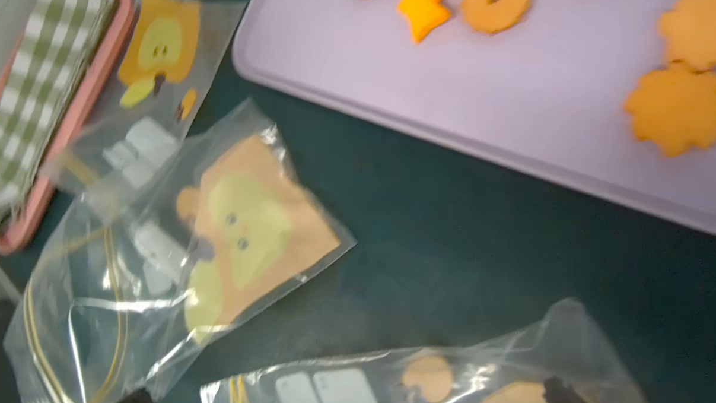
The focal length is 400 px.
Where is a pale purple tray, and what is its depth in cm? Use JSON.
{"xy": [518, 96], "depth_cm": 24.5}
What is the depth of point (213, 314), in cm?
29.7
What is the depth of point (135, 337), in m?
0.327
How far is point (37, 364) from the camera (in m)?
0.353
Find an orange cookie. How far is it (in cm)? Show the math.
Location: (680, 105)
Edge pixels: (668, 65), (689, 148)
Span in pixels = sqrt((689 - 668)**2 + (148 - 65)**2) = 86 px
Real span ~ 4.1 cm
Depth = focal length * real span / span in pixels = 400 * 4.1 / 86 = 19.1 cm
